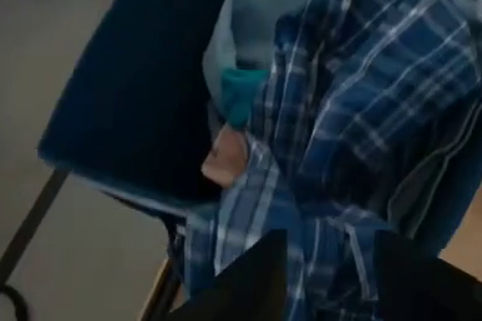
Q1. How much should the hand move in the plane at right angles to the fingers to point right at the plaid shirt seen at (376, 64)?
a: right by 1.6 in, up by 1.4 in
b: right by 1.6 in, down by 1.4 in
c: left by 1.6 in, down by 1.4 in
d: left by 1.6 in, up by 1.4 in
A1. a

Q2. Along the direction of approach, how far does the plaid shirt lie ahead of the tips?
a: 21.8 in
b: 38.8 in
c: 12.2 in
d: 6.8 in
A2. d

